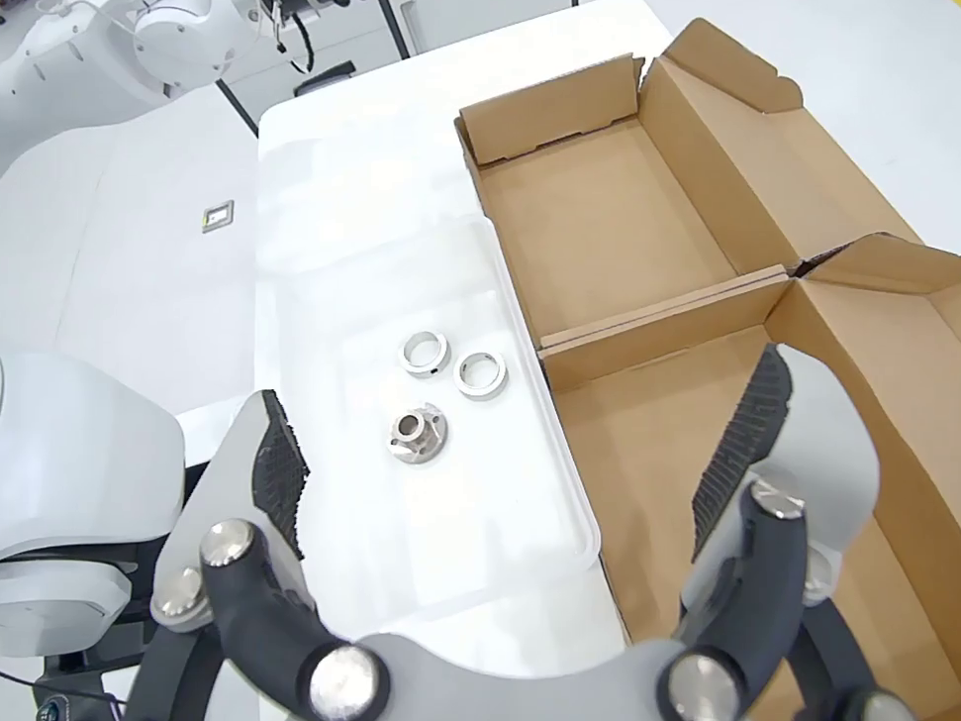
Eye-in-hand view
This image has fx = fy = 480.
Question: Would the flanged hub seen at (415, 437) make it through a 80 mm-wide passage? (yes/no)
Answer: Yes.

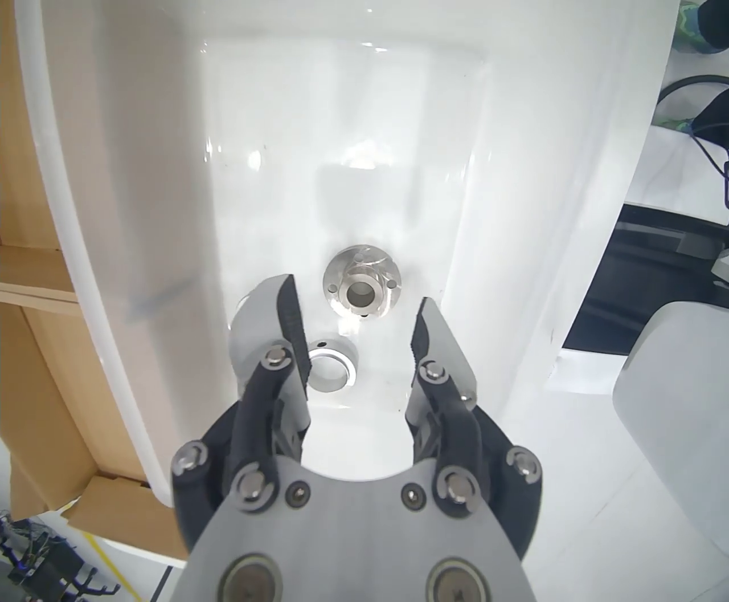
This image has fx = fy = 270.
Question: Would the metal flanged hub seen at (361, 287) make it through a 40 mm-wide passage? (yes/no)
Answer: No.

